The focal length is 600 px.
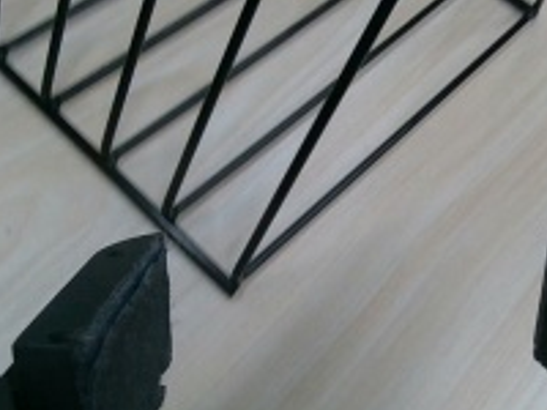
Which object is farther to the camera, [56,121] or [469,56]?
[469,56]

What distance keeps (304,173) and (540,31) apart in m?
0.14

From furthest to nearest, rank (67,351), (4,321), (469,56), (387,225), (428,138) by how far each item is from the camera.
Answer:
1. (469,56)
2. (428,138)
3. (387,225)
4. (4,321)
5. (67,351)

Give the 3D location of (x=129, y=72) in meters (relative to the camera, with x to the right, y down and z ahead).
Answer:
(-0.046, -0.042, 0.195)

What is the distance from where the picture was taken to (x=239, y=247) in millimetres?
204

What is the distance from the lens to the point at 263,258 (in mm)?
200

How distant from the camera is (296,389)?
0.18 metres

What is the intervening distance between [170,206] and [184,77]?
6.3 centimetres

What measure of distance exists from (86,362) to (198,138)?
0.406 ft

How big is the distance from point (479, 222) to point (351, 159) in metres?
0.05

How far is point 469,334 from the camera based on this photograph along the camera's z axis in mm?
195

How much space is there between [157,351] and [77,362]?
0.03 meters

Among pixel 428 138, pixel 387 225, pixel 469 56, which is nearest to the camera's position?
pixel 387 225

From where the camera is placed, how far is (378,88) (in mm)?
242

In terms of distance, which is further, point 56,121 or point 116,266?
point 56,121

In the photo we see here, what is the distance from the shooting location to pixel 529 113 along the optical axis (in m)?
0.24

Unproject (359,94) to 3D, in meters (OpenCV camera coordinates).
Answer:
(0.035, -0.044, 0.240)

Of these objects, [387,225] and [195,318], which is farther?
[387,225]

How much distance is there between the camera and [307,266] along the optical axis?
0.20 meters

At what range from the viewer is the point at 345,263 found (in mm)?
204

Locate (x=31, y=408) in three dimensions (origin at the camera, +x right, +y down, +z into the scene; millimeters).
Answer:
(-28, 23, 68)

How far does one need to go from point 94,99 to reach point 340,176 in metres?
0.10

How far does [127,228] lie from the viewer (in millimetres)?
203
